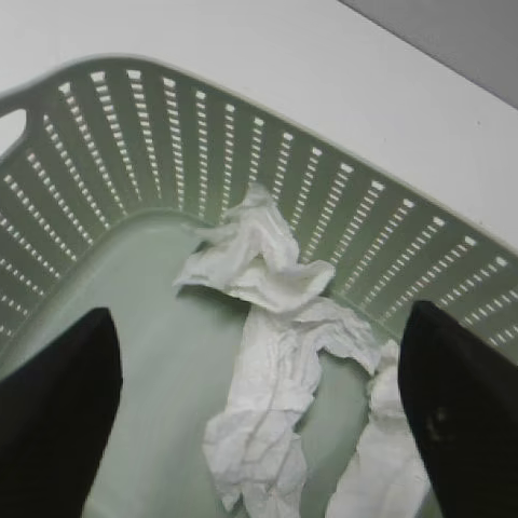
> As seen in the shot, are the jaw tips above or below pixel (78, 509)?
In the shot, the jaw tips are above pixel (78, 509).
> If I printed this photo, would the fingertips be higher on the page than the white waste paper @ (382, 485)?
Yes.
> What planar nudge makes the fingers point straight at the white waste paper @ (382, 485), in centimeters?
In the wrist camera view, aligning the jaws with the white waste paper @ (382, 485) takes a move of 4.4 centimetres right and 9.1 centimetres down.
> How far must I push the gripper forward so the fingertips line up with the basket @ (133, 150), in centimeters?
The forward offset of the basket @ (133, 150) from the gripper's fingertips along the gripper's axis is 10.8 centimetres.
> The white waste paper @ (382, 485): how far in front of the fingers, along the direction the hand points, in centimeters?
The fingertips would come level with the white waste paper @ (382, 485) after a forward move of 4.1 centimetres.
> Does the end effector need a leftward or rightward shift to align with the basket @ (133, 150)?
To reach the basket @ (133, 150), the hand has to go left.
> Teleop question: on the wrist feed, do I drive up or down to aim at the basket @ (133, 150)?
For the jaws to point directly at the basket @ (133, 150), the camera frame direction is up.
